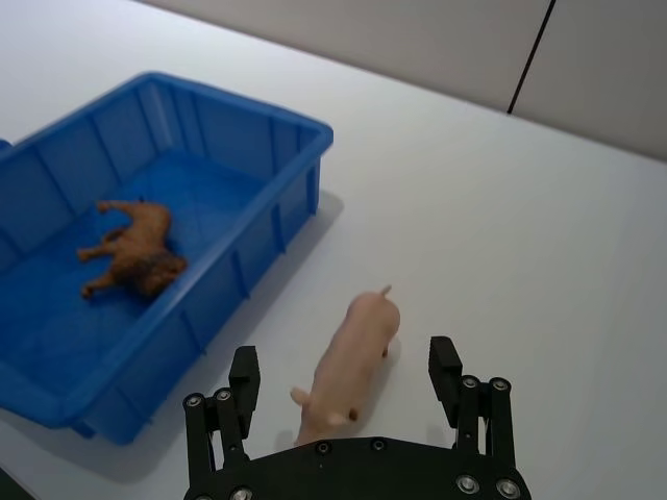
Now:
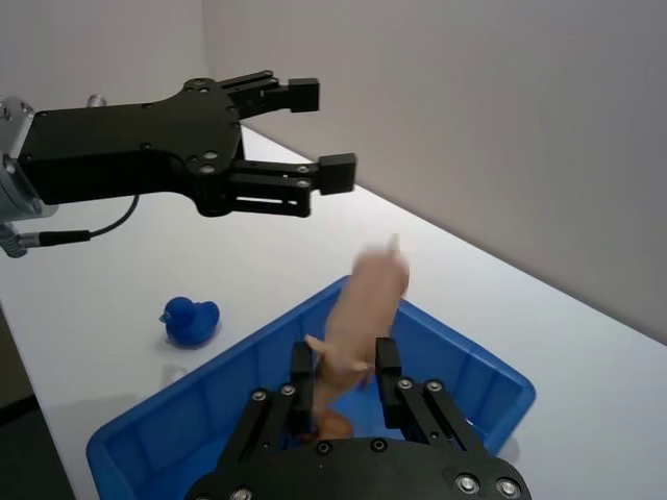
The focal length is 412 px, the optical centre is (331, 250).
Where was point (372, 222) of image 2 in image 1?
[196, 46]
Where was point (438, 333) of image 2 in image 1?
[239, 105]
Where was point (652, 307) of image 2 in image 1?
[464, 71]
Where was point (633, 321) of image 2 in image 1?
[451, 91]
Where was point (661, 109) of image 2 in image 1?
out of view
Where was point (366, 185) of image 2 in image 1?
[188, 13]
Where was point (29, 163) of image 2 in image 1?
out of view
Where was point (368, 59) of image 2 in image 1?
out of view
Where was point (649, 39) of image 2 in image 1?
out of view
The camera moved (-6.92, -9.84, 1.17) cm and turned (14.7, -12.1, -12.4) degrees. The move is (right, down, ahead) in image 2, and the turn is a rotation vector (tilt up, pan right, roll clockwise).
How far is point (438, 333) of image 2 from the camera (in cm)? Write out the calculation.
Match in image 1: (239, 105)
Lens distortion: small
Without the rotation = (239, 105) rotated by (-14.7, 12.1, 12.4) degrees = (350, 211)
Parallax in y = 211 − 333 = -122 px
Pixels from centre = 211 − 250 = -39 px
Depth = (focal length × move down − pixels from centre × move ahead) ÷ parallax = (412 × (-9.84) − (-39) × 1.17) ÷ (-122) = (-4054.08 − (-45.63)) ÷ (-122) = -4008.45 ÷ (-122) = 32.9 cm
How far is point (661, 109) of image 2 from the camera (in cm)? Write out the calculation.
Match in image 1: out of view, so can't triangulate
Depth ≈ 36.9 cm
